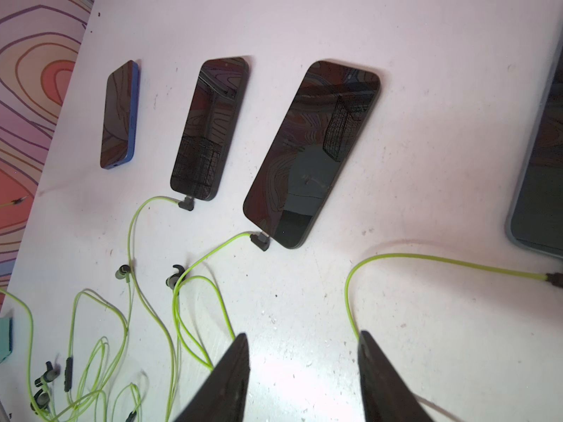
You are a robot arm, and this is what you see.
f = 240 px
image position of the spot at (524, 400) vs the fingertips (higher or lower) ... lower
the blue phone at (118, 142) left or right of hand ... left
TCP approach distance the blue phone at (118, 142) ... 28.3 cm
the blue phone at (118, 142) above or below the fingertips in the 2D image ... above
